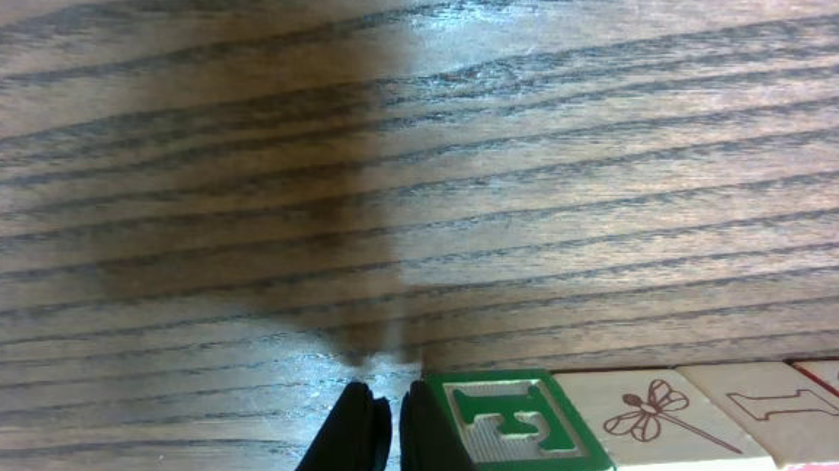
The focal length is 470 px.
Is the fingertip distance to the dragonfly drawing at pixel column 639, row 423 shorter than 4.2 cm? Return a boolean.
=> false
